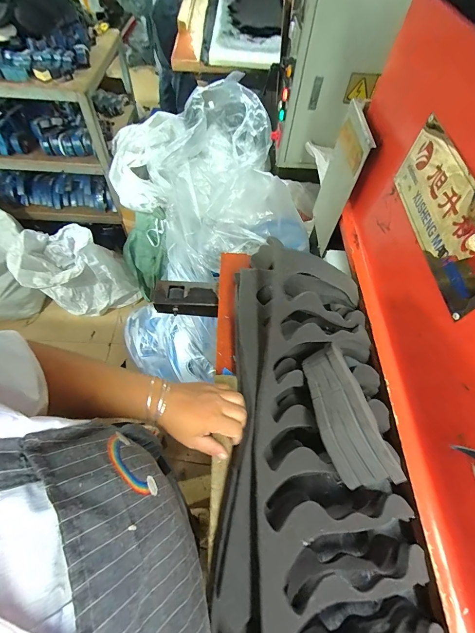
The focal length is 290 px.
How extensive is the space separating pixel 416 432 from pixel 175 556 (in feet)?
1.160

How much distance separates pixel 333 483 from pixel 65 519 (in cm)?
41.8

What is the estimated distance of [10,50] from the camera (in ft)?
2.860

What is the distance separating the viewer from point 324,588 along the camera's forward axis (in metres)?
0.304

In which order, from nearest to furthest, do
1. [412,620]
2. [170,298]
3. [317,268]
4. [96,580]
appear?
[96,580]
[412,620]
[317,268]
[170,298]

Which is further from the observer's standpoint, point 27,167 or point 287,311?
point 27,167

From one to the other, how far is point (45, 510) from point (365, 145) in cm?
65.8

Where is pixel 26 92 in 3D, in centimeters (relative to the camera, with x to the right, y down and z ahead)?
(-67.1, -71.2, 92.4)

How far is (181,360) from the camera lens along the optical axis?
40.52 inches

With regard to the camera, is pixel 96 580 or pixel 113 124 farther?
pixel 113 124

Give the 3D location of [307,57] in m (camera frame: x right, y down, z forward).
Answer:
(0.201, -0.743, 0.833)

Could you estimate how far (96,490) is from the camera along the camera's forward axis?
206 millimetres

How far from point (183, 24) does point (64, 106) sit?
2.437 ft

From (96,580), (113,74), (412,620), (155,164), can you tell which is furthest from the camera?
(113,74)

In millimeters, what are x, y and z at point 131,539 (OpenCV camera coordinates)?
(-74, 156, 204)

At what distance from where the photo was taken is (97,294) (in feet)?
5.116

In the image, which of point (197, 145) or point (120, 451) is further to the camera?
point (197, 145)

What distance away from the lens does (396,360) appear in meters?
0.469

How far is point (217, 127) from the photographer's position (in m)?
1.310

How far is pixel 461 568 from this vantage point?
0.335 metres

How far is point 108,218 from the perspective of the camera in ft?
4.646

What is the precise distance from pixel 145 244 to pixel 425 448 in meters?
1.308

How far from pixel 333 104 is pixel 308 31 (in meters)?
0.199
